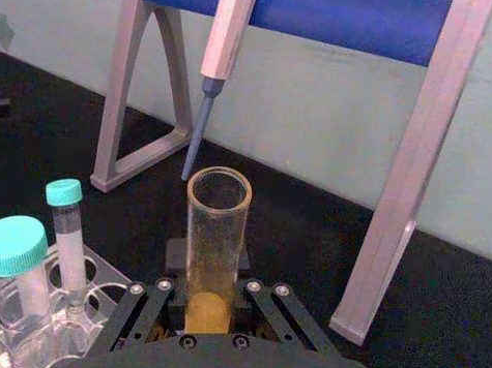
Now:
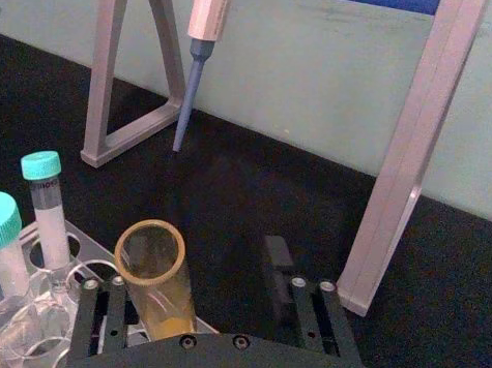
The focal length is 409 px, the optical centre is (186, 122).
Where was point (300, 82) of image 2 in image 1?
[302, 116]
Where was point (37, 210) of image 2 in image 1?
[58, 234]
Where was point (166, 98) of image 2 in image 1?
[172, 126]
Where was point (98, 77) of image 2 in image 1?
[112, 105]
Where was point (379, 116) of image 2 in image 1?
[376, 152]
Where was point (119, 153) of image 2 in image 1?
[127, 178]
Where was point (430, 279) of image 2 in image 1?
[424, 311]
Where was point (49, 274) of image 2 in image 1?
[65, 295]
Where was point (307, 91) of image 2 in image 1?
[308, 125]
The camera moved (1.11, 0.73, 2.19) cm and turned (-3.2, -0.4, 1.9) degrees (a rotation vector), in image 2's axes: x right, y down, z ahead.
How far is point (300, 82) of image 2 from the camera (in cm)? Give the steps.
Same point in image 1: (302, 116)
Lens distortion: small
Corrected for the turn = (302, 116) rotated by (3.2, 0.4, -1.9) degrees = (305, 89)
Shift in y = 89 - 82 = 7 px, too small to triangulate
Depth ≈ 44.8 cm
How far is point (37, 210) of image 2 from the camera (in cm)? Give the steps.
Same point in image 1: (58, 234)
Lens distortion: small
Corrected for the turn = (58, 234) rotated by (3.2, 0.4, -1.9) degrees = (66, 214)
Shift in x = 66 - 37 = 29 px
Pixels from centre = 66 - 186 = -120 px
Depth = (focal length · move right - pixels from centre · move ahead) / shift = (409 · 1.11 - (-120) · 2.19) / 29 = (453.99 - (-262.8)) / 29 = 716.79 / 29 = 24.7 cm
